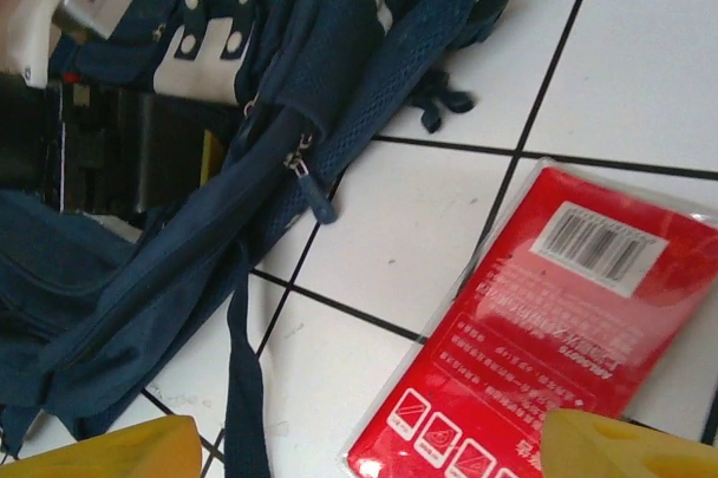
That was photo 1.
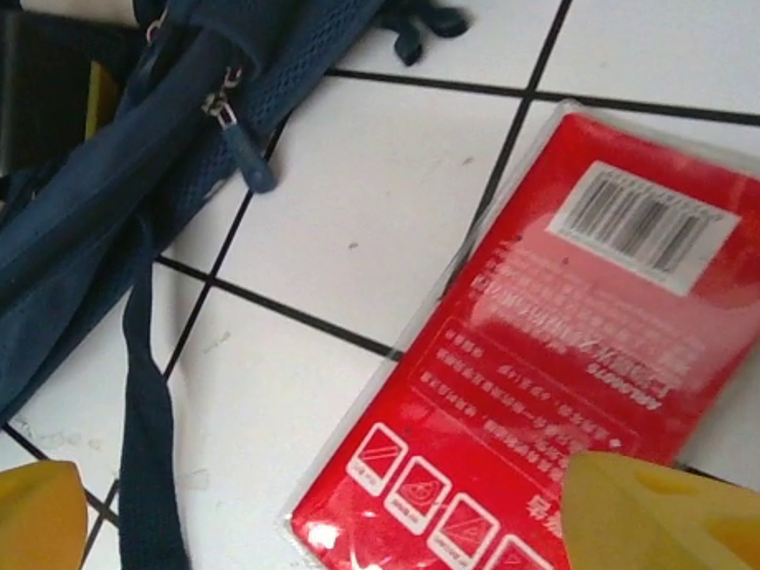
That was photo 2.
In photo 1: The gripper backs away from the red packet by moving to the left.
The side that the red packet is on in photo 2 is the right.
